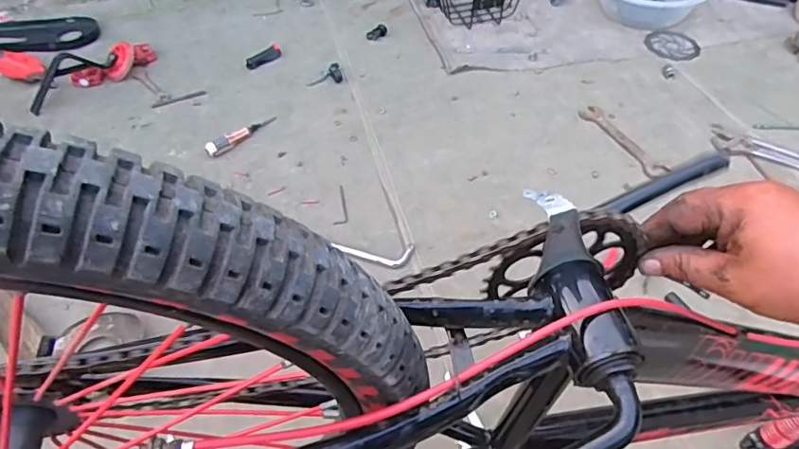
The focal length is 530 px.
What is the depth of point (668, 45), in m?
1.56
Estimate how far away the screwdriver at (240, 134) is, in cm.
121.6
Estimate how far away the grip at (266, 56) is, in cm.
143.2
